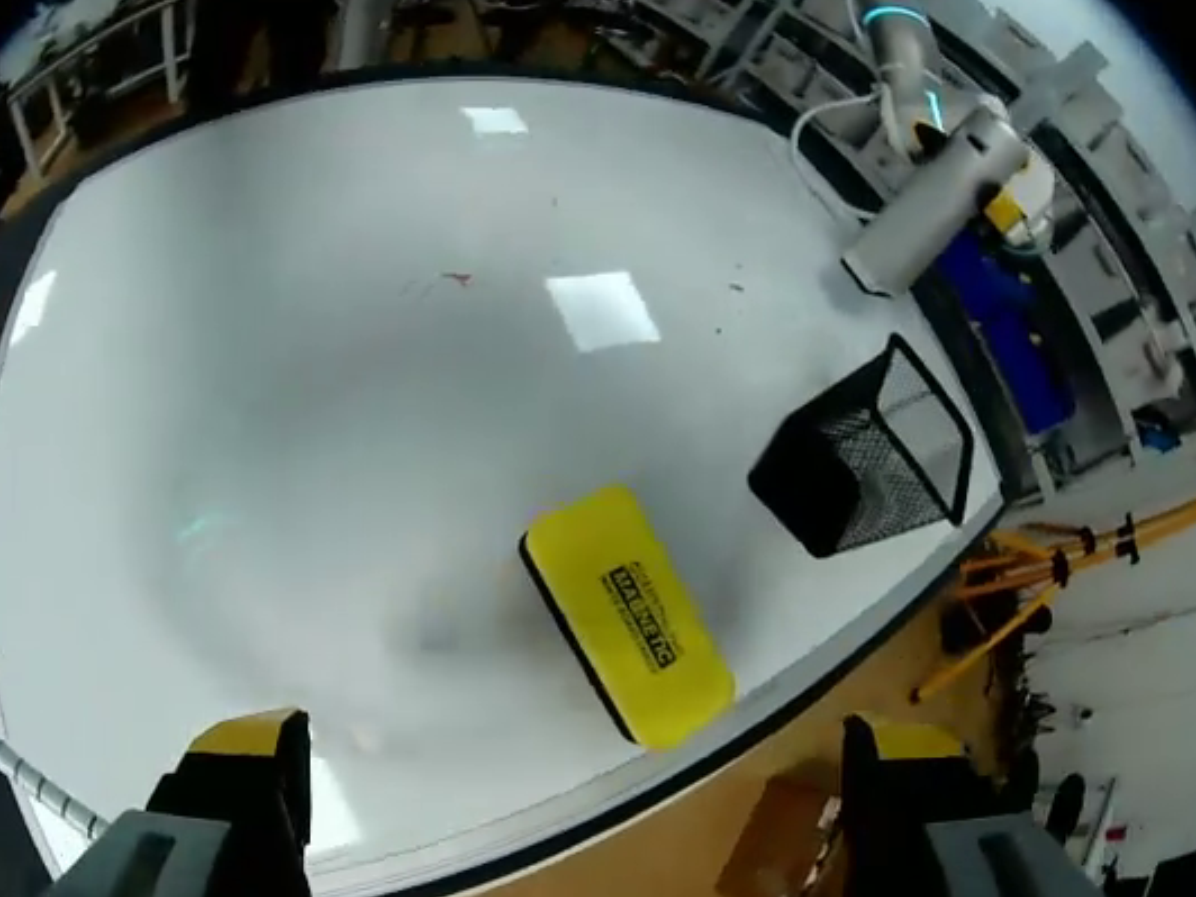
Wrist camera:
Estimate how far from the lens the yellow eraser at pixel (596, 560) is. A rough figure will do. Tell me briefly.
19 centimetres, roughly.

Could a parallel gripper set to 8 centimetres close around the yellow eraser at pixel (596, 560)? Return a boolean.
True

